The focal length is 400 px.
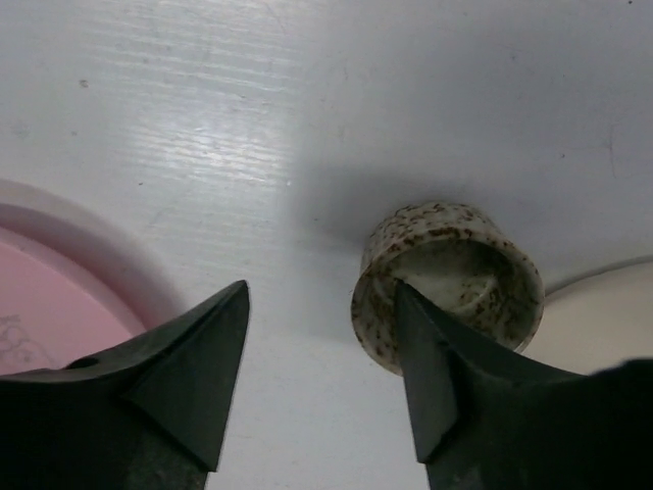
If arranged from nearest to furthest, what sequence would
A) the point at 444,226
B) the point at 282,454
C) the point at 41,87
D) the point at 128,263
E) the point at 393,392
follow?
1. the point at 444,226
2. the point at 41,87
3. the point at 128,263
4. the point at 393,392
5. the point at 282,454

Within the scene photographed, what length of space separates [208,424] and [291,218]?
0.099 metres

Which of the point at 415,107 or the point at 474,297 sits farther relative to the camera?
the point at 474,297

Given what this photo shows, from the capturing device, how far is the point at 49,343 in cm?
22.5

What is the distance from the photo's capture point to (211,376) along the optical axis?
4.09 inches

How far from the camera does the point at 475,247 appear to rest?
0.576ft

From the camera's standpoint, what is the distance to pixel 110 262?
201 millimetres

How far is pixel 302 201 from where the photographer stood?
17.8cm

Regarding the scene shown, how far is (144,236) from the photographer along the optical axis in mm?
193

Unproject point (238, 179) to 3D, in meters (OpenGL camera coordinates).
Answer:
(-0.042, 0.028, -0.176)

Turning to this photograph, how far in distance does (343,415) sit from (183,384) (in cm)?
17.4

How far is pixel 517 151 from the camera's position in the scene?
0.161 metres

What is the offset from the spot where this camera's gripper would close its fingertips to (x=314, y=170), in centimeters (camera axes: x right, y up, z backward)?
(-0.3, 4.9, -2.2)

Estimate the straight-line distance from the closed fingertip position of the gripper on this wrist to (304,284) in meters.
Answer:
0.050

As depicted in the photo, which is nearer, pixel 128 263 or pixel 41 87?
pixel 41 87

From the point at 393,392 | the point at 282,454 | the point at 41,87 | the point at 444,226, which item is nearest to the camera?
the point at 444,226

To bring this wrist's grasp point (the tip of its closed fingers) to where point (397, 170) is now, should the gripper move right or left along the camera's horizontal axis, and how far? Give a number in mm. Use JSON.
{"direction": "right", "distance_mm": 32}

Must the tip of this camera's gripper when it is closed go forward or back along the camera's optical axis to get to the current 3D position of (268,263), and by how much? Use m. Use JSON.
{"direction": "forward", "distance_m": 0.045}

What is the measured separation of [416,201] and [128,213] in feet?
0.439

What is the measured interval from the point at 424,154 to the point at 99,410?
0.143 m

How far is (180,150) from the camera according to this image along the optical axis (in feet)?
0.565

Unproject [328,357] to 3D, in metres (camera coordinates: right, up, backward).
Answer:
(-0.004, -0.063, -0.219)

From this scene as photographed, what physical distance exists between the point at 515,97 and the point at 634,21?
0.142 feet

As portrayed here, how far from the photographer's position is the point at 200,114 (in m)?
0.164

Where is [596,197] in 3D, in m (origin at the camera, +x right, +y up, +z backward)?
(0.110, 0.019, -0.167)
